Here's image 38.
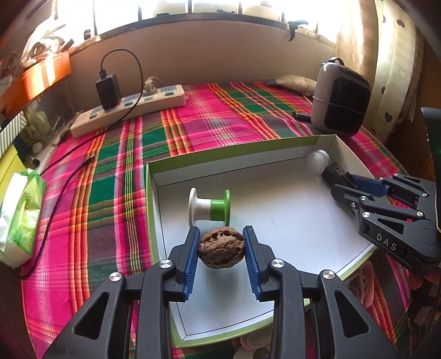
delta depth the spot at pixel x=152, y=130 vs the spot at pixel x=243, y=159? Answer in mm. Roughly 63 millimetres
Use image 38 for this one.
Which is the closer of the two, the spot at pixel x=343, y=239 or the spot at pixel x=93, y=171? The spot at pixel x=343, y=239
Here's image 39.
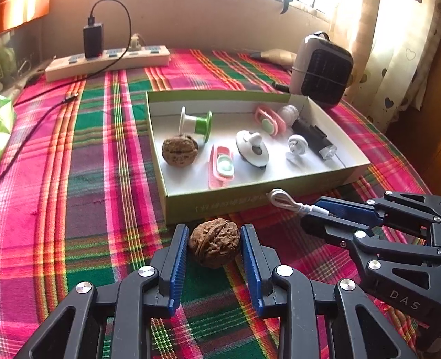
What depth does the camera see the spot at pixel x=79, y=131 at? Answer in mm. Roughly 197 millimetres
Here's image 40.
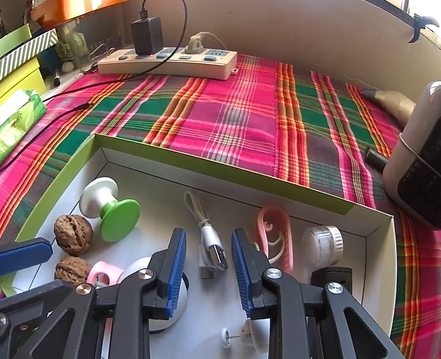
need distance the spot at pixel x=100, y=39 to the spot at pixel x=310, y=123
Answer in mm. Roughly 513 millimetres
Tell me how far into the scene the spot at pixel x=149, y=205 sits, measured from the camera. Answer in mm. Roughly 145 millimetres
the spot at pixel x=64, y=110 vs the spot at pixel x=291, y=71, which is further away The spot at pixel x=291, y=71
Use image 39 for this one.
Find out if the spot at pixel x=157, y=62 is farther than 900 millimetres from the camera No
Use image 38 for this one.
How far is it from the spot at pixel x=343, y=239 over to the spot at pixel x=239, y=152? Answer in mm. Roughly 142 millimetres
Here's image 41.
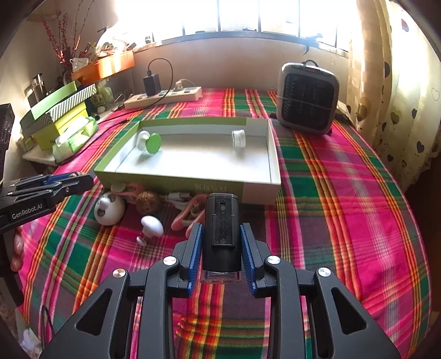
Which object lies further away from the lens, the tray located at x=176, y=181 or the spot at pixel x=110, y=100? The spot at pixel x=110, y=100
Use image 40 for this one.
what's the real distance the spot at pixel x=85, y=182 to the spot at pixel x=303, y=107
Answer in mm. Roughly 263 millimetres
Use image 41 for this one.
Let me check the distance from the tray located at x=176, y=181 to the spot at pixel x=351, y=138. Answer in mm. Roughly 381 millimetres
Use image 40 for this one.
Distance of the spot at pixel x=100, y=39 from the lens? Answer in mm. Roughly 363 millimetres
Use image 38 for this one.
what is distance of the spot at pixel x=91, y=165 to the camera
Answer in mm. Roughly 192 millimetres
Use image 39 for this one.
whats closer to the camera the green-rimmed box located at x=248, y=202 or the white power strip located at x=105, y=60 The green-rimmed box
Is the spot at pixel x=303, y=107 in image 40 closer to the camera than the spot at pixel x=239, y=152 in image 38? No
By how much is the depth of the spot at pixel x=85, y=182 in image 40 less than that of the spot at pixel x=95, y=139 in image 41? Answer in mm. 182 millimetres
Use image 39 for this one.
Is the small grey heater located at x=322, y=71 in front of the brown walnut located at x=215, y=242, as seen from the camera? No
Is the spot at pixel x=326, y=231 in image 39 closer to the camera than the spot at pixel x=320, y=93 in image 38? Yes
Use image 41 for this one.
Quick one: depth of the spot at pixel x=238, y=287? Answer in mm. Roughly 128 millimetres
